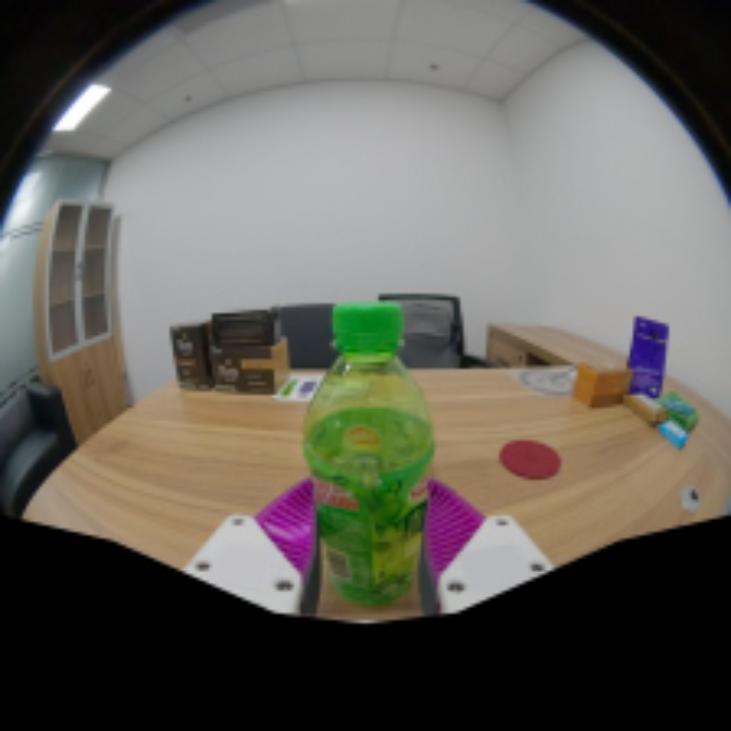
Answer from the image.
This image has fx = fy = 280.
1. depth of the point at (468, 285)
1.67 m
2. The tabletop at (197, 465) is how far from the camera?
0.30 m
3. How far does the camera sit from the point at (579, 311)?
1.16 m
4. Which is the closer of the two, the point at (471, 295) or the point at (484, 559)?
the point at (484, 559)
